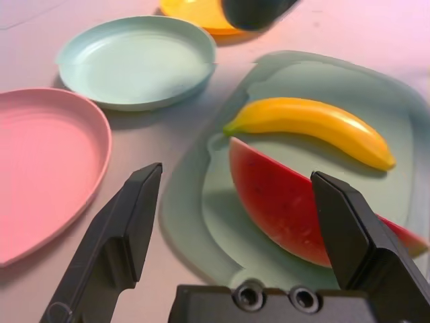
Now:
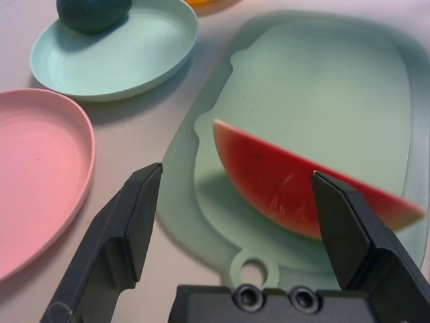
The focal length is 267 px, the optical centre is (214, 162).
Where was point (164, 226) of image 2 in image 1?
[167, 236]
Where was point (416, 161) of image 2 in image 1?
[416, 204]
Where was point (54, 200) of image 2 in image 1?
[62, 197]
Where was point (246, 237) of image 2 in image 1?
[248, 257]
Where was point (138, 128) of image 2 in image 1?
[152, 139]
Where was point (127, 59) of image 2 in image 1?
[150, 75]
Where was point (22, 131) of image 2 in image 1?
[41, 128]
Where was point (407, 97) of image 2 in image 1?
[410, 144]
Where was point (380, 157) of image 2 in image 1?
[382, 196]
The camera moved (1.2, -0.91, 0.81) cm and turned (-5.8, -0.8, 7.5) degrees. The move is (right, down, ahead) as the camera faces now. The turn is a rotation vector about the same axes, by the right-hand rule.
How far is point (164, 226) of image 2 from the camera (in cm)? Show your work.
Same point in image 1: (167, 236)
Lens distortion: small
With the camera's turn undone = (167, 236) rotated by (5.8, 0.8, -7.5) degrees = (180, 213)
Parallax in x = 180 - 164 = 16 px
Pixels from centre = 180 - 214 = -34 px
Depth = (focal length · move right - pixels from centre · move ahead) / parallax = (267 · 1.2 - (-34) · 0.81) / 16 = (320.4 - (-27.54)) / 16 = 347.94 / 16 = 21.7 cm
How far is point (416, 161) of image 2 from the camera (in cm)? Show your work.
Same point in image 1: (416, 204)
Lens distortion: small
With the camera's turn undone = (416, 204) rotated by (5.8, 0.8, -7.5) degrees = (423, 150)
Parallax in y = 150 - 161 = -11 px
Pixels from centre = 150 - 162 = -12 px
Depth = (focal length · move down - pixels from centre · move ahead) / parallax = (267 · (-0.91) - (-12) · 0.81) / (-11) = (-242.97 - (-9.72)) / (-11) = -233.25 / (-11) = 21.2 cm
